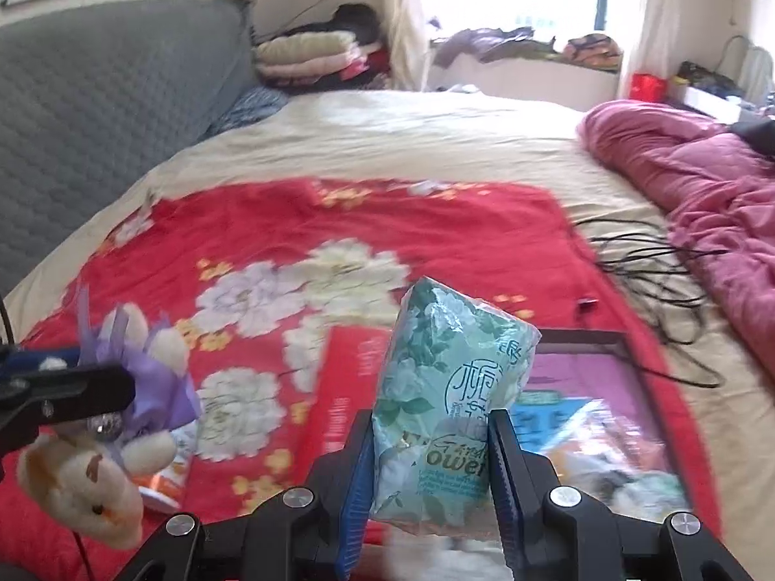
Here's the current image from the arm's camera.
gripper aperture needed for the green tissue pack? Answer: Around 32 millimetres across.
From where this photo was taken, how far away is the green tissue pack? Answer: About 108 millimetres.
